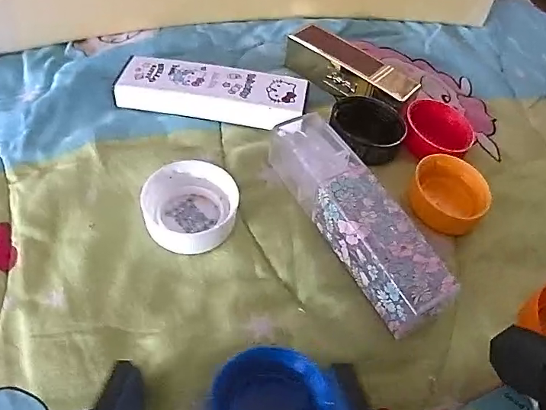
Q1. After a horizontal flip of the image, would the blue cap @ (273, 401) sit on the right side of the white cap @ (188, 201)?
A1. No

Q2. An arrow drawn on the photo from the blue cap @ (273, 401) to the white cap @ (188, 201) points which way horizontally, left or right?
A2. Left

